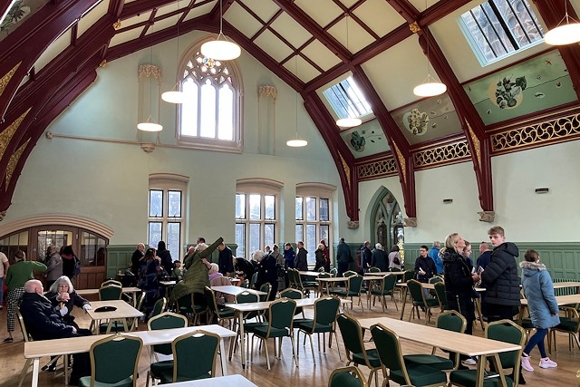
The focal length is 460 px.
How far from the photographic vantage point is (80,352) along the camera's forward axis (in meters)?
3.85

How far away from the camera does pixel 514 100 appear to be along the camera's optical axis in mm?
10273

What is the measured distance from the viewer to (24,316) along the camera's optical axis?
4.98m

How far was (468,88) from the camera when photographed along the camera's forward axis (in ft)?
35.8

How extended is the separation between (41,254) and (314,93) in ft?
30.4

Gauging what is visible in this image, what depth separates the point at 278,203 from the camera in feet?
50.8

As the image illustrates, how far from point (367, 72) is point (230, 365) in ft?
30.4

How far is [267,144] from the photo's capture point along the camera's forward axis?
49.4ft

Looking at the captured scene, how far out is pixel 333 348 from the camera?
691cm

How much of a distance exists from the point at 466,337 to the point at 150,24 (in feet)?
36.1

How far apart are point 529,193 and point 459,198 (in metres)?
2.01

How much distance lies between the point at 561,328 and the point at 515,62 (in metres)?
5.80

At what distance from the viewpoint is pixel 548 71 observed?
30.4 feet

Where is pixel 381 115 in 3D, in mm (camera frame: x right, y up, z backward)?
(2590, 2216, -13164)

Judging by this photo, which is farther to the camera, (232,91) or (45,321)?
(232,91)

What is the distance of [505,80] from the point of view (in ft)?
33.3

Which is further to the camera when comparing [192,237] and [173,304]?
[192,237]

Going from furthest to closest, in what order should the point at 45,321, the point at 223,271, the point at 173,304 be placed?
the point at 223,271
the point at 173,304
the point at 45,321

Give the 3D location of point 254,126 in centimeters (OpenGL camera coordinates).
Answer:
(-115, 215, -1486)

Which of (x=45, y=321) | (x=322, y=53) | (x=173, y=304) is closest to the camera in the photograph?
(x=45, y=321)

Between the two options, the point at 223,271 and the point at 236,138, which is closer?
the point at 223,271

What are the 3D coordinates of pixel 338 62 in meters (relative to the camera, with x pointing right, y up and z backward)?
(1.39, 3.78, -13.31)

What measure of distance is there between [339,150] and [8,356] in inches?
454
